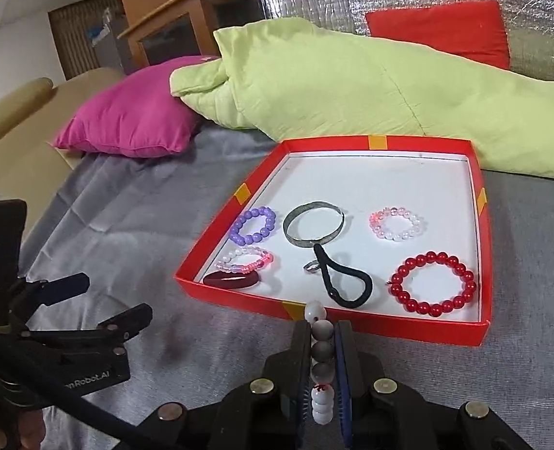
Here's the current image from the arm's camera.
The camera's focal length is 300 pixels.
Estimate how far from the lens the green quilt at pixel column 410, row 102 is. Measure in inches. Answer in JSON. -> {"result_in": 12.9}
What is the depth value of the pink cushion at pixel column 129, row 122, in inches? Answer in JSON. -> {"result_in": 21.9}
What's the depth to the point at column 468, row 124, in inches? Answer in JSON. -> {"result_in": 11.6}
